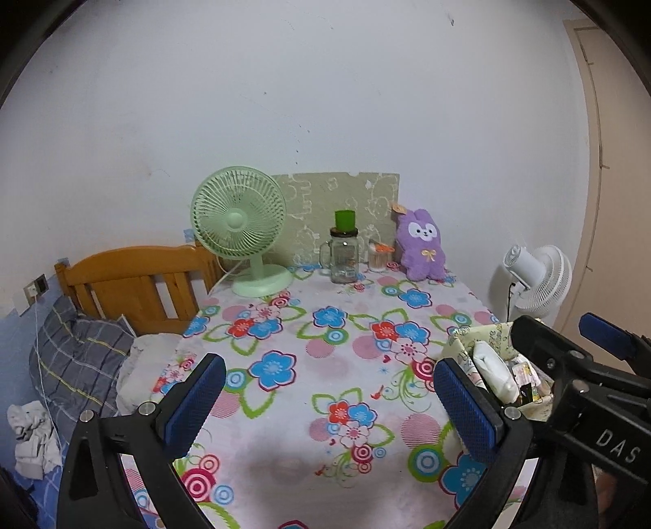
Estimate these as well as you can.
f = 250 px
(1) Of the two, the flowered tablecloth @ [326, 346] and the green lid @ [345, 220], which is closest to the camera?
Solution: Should be the flowered tablecloth.
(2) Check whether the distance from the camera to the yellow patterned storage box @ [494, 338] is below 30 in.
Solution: yes
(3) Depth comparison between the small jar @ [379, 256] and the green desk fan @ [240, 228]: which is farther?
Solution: the small jar
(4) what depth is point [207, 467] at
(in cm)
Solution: Its depth is about 22.9 cm.
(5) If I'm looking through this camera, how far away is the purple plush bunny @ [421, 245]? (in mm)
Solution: I'd estimate 655 mm.
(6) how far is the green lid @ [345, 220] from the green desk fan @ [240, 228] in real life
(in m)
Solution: Best guess: 0.256 m.
